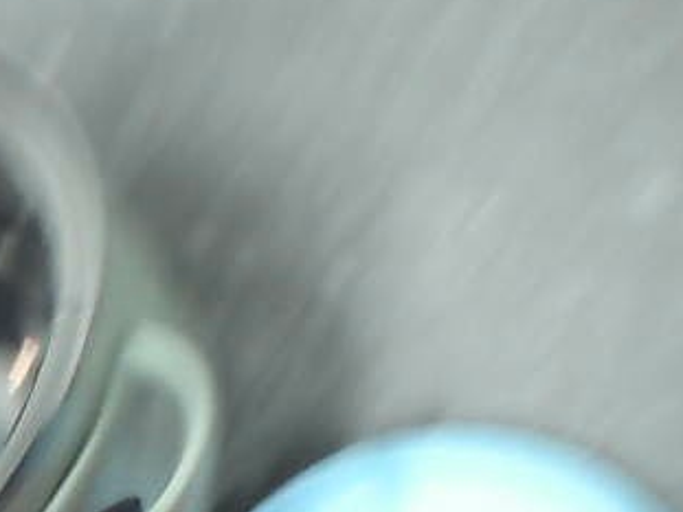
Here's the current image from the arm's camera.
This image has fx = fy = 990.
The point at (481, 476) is 0.016 m above the table.
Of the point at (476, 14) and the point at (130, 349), the point at (130, 349) is higher.
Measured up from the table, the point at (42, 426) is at 0.134 m.
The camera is 0.356 m above the table.
